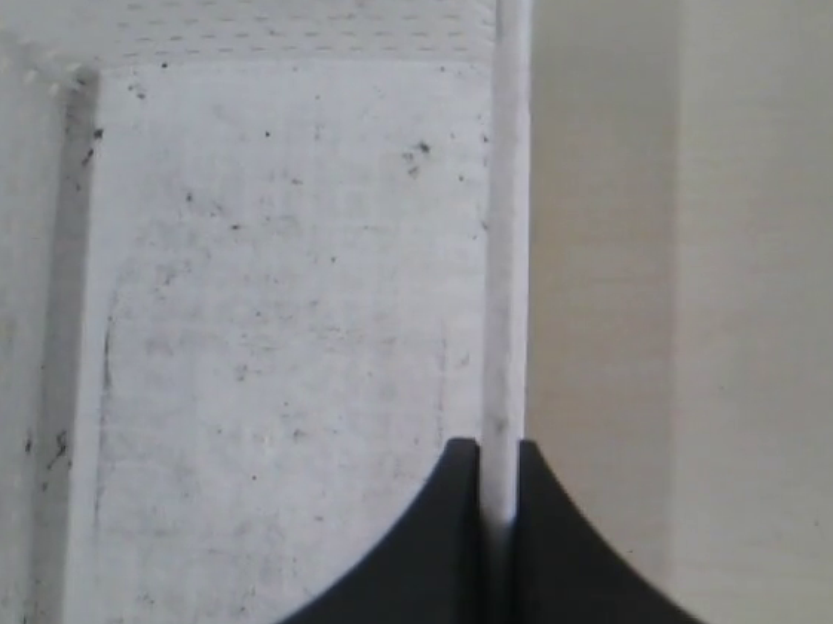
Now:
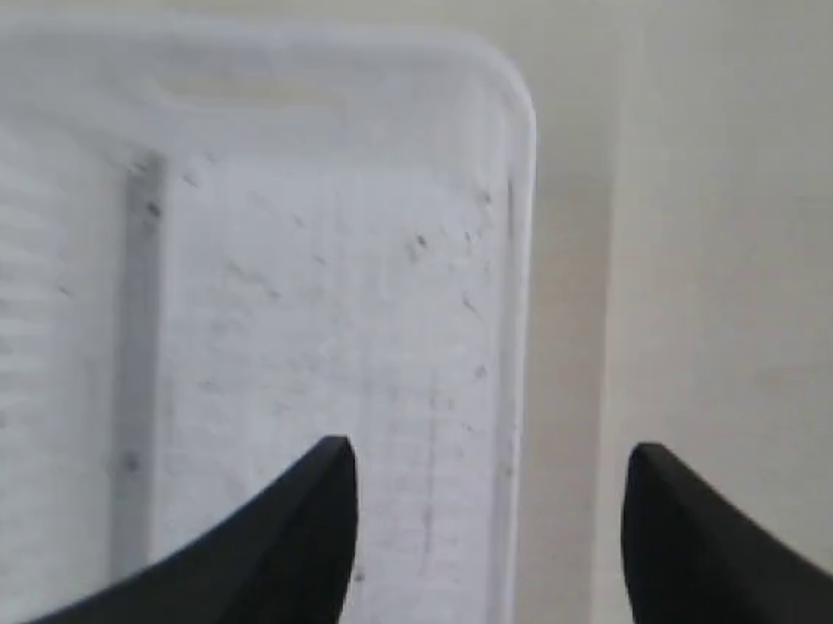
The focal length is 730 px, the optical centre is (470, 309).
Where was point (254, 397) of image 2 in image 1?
[215, 358]
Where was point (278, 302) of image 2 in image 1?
[242, 236]
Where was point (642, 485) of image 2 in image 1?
on the gripper
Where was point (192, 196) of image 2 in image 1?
[134, 108]
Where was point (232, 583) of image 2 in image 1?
on the gripper
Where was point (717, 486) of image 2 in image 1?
[829, 463]
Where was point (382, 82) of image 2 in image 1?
out of view
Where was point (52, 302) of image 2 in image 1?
out of view
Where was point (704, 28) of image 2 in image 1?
out of view
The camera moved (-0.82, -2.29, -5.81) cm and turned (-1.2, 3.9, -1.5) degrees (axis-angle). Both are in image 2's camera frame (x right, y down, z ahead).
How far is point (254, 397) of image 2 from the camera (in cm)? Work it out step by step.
Same point in image 1: (215, 358)
Lens distortion: small
With the camera's turn undone = (215, 358) rotated by (1.2, -3.9, 1.5) degrees = (157, 336)
Disparity in x = 157 - 254 = -97 px
Pixels from centre = 157 - 470 = -313 px
Depth = (focal length * move right - pixels from centre * move ahead) / disparity = (730 * (-0.82) - (-313) * (-5.81)) / (-97) = (-598.6 - 1818.53) / (-97) = -2417.13 / (-97) = 24.9 cm
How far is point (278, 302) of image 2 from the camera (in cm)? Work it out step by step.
Same point in image 1: (242, 236)
Lens distortion: small
With the camera's turn undone = (242, 236) rotated by (1.2, -3.9, 1.5) degrees = (188, 212)
Disparity in x = 188 - 278 = -90 px
Pixels from centre = 188 - 470 = -282 px
Depth = (focal length * move right - pixels from centre * move ahead) / disparity = (730 * (-0.82) - (-282) * (-5.81)) / (-90) = (-598.6 - 1638.42) / (-90) = -2237.02 / (-90) = 24.9 cm
